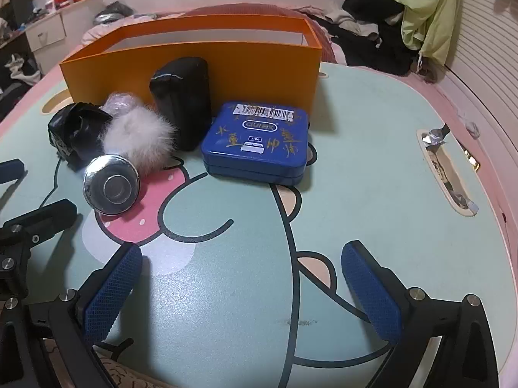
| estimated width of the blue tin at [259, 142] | 65 mm |
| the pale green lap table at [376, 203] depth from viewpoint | 136 mm |
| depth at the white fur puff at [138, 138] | 139 mm |
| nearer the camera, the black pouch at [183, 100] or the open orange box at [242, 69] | the black pouch |
